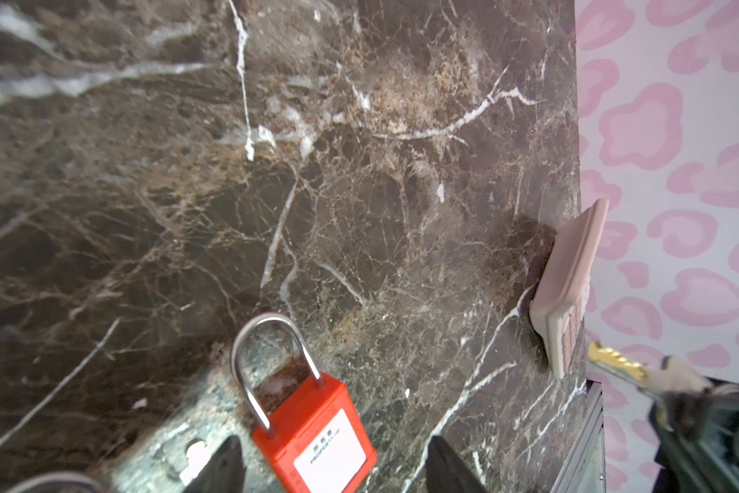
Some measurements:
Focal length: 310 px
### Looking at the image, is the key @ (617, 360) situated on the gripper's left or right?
Confirmed: right.

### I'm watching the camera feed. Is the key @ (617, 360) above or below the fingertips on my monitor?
The key @ (617, 360) appears above the fingertips in the picture.

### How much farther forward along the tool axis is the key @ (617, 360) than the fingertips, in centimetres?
Approximately 1.9 centimetres.

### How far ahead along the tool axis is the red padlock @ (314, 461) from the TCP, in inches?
Estimated 0.7 inches.

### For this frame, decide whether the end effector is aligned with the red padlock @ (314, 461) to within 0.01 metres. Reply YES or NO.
NO

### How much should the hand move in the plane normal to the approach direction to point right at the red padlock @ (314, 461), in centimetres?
The gripper should go 0.6 centimetres left and 3.0 centimetres down.

